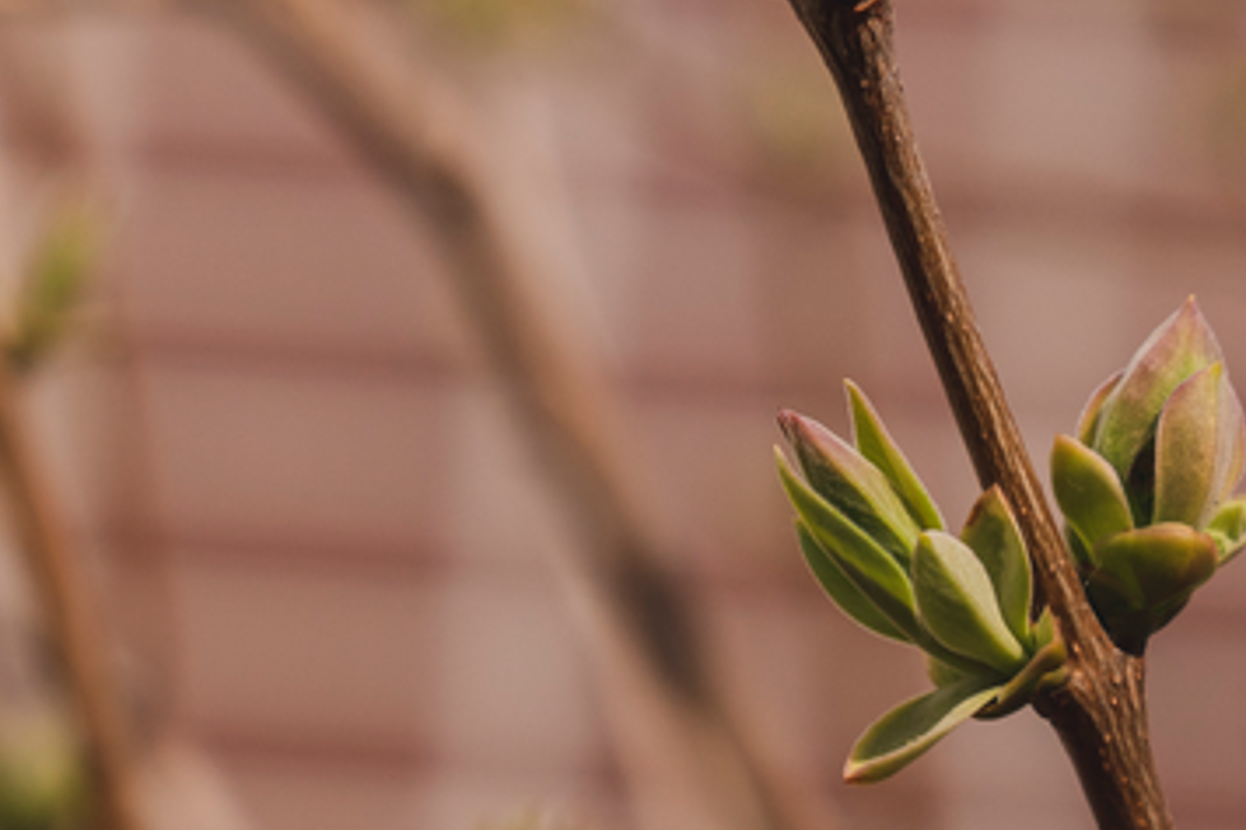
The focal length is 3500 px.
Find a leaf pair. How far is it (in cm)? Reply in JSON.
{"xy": [915, 583], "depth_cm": 14.4}
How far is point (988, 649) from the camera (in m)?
0.14
